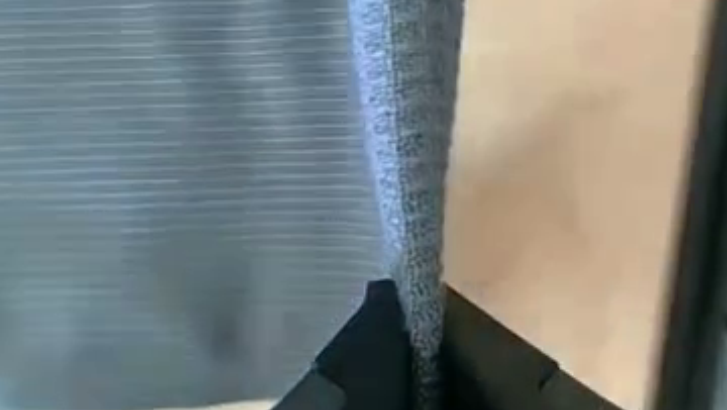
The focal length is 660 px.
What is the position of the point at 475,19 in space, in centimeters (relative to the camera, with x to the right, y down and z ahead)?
(3.2, -5.4, 19.0)

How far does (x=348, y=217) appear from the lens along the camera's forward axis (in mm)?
191

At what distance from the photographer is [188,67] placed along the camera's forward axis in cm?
18.3

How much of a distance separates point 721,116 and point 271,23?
0.435 ft

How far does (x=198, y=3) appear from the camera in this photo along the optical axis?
180mm

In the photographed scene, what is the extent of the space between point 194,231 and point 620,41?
0.136 m

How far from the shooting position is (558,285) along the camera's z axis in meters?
0.202

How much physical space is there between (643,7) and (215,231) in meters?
0.141

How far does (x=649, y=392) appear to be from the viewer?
0.675 feet

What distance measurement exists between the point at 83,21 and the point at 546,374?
0.531 feet

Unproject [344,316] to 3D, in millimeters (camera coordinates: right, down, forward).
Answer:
(-6, 33, 195)

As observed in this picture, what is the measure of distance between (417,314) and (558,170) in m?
0.123

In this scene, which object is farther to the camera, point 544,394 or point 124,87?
point 124,87

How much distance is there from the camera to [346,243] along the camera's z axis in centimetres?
19.2

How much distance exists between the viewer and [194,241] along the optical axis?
19.1cm

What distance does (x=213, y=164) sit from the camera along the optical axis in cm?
18.8

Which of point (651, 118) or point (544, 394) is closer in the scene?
point (544, 394)

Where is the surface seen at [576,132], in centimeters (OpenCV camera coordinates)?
(6.3, -2.2, 19.5)

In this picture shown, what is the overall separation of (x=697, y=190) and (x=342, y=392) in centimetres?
16.5

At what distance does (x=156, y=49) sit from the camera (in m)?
0.182
